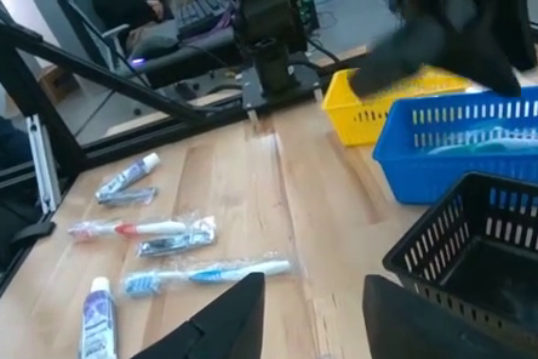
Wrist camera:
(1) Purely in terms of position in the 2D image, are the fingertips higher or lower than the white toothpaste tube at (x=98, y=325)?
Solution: higher
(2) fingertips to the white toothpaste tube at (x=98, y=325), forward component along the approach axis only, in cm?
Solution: 18.1 centimetres
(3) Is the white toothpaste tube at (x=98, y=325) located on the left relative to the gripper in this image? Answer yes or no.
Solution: yes
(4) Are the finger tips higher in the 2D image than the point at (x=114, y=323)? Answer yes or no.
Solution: yes
